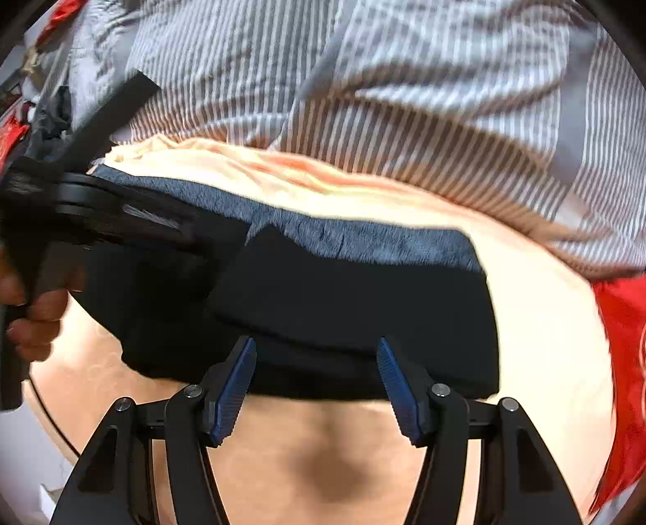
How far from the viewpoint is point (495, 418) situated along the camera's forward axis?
0.060 metres

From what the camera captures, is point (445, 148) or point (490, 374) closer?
point (490, 374)

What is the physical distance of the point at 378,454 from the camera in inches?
5.81

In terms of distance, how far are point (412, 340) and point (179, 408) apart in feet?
0.559

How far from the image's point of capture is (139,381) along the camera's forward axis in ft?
0.553

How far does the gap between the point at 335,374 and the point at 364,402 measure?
0.035 meters

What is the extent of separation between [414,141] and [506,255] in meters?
0.188

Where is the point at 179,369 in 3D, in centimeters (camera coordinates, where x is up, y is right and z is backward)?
(-8.9, -12.1, -17.6)

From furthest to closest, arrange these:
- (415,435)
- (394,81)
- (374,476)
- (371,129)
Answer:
(371,129) > (394,81) > (374,476) > (415,435)

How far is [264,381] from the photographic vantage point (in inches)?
6.91

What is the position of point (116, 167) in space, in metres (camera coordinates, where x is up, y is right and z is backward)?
(0.182, -0.378, -0.328)

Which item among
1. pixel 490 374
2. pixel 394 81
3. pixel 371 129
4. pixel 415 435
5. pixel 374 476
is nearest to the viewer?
pixel 415 435

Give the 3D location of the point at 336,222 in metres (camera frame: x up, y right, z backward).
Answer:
(0.038, 0.013, -0.243)

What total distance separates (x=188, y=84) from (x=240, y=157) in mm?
153

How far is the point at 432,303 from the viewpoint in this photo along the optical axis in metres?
0.202

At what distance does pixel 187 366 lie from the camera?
0.581ft

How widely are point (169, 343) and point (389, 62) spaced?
0.349m

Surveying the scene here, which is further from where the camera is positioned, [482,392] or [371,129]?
[371,129]

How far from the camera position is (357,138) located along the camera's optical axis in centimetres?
28.7

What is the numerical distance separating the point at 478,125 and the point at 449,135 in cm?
4.0

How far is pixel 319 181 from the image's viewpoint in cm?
32.9

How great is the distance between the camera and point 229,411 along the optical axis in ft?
0.234

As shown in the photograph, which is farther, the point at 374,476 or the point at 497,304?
the point at 497,304
